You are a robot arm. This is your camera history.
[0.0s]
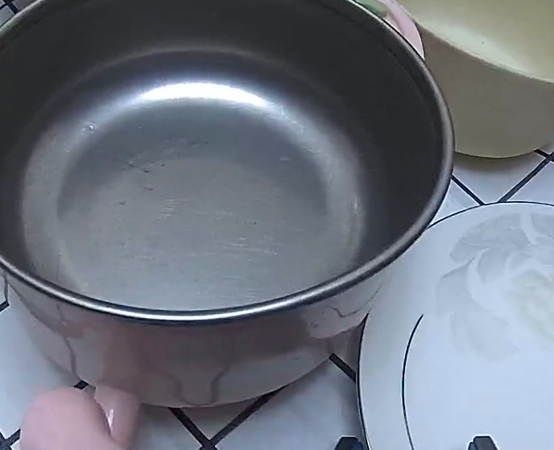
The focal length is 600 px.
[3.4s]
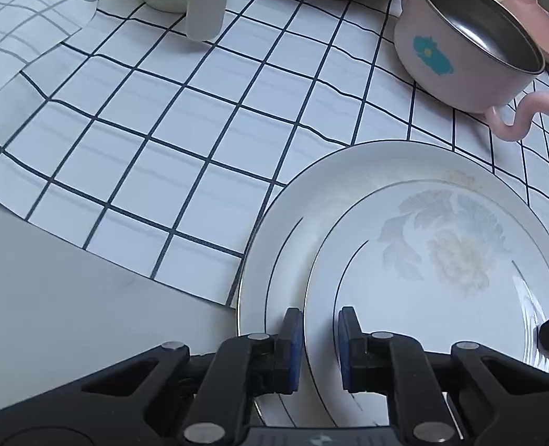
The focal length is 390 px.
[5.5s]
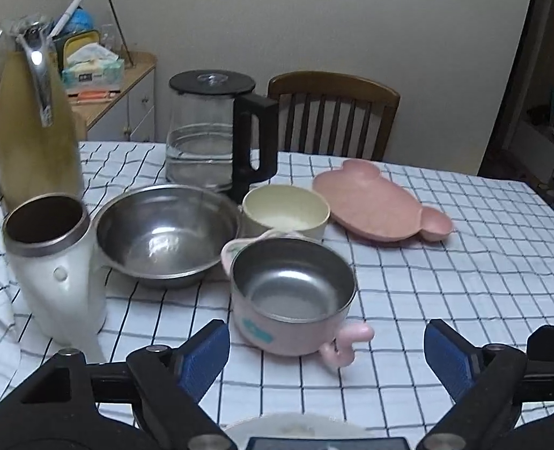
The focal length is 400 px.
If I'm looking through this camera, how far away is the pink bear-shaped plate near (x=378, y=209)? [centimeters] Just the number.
63.7
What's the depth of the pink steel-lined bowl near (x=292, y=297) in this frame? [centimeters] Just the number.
43.0
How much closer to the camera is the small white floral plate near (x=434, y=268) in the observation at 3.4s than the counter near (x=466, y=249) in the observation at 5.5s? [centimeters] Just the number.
38.9
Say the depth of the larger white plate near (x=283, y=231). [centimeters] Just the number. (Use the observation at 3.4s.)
17.3
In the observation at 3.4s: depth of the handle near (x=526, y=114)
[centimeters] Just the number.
23.0
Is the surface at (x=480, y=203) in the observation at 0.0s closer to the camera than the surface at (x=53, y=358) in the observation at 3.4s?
no
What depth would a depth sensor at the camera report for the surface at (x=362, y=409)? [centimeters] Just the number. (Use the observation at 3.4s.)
15.0
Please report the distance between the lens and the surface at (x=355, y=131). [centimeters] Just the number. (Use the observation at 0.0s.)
17.7
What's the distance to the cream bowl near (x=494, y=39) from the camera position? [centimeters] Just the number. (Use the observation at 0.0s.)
26.9
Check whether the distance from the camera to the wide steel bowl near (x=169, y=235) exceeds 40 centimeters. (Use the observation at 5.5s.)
yes
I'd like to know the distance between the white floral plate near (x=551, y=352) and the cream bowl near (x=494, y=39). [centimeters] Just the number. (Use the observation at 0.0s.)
15.7
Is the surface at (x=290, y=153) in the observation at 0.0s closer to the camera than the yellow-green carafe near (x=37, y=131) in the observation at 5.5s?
yes
